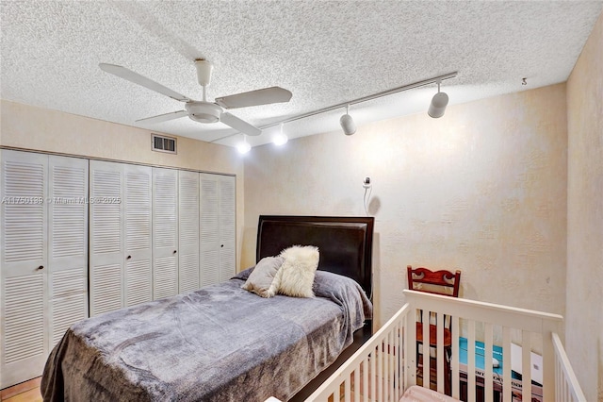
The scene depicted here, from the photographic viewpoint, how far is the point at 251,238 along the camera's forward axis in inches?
166

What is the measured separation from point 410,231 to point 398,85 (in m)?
1.41

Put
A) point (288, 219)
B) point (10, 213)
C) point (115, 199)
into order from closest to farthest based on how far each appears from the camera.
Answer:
point (10, 213)
point (115, 199)
point (288, 219)

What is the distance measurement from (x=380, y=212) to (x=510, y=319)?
1505 mm

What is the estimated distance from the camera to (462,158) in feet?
8.04

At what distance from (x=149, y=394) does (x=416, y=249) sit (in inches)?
93.7

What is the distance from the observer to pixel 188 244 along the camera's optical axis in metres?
3.58

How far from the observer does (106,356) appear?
1556 millimetres

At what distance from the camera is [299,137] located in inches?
143

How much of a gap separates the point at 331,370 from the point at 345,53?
2357 mm

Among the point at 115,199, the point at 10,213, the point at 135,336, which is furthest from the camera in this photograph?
the point at 115,199

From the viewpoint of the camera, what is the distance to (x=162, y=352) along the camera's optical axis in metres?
1.59

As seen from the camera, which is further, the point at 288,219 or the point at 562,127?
the point at 288,219

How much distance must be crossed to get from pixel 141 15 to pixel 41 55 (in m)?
0.85

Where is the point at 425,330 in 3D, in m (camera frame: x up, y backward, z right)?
(-0.89, -1.84, 0.85)

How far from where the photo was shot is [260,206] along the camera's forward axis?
4062 mm

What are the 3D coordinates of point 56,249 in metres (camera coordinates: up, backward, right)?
(-0.46, -2.54, -2.31)

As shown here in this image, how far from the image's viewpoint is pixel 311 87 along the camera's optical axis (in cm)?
211

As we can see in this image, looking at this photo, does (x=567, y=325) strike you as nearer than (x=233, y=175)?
Yes

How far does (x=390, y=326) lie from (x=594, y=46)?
6.06 ft

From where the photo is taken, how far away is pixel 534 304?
2109 mm

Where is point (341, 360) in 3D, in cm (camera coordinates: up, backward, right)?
(-139, -236, 35)
